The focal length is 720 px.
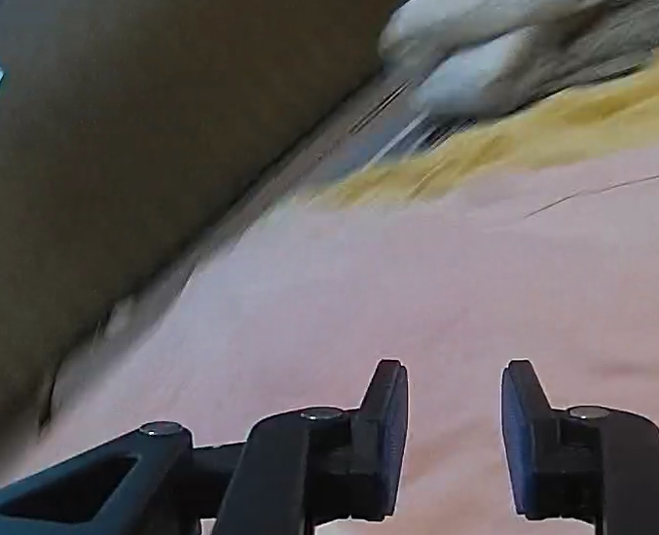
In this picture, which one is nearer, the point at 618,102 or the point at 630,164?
the point at 630,164

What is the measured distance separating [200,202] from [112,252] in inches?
8.63

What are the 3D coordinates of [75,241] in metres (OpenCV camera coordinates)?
(-0.542, -0.047, 1.481)

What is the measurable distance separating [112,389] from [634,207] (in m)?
0.589

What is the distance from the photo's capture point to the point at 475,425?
267mm

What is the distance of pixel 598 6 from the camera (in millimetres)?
649

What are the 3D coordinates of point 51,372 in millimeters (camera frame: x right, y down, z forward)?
(-600, 226, 1471)

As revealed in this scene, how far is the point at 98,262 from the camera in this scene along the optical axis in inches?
58.97

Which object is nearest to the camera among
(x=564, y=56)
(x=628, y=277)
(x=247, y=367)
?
(x=628, y=277)

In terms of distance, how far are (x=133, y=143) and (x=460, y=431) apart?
1.365 m

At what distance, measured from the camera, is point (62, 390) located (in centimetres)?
127.1

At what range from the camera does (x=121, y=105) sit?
1.497m

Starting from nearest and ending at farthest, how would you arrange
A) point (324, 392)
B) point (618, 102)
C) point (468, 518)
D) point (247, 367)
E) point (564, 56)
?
1. point (468, 518)
2. point (324, 392)
3. point (618, 102)
4. point (247, 367)
5. point (564, 56)

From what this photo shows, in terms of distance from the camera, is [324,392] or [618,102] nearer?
[324,392]

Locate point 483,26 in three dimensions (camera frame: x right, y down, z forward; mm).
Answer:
(158, -255, 728)

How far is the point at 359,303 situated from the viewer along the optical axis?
463 millimetres

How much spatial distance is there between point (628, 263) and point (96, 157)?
1.375m

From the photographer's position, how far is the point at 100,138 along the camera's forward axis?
58.60 inches

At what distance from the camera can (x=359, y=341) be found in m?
0.414

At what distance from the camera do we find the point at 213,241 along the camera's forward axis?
147.2cm

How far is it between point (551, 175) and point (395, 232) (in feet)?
0.457

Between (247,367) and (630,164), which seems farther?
(247,367)

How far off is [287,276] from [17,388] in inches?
42.13
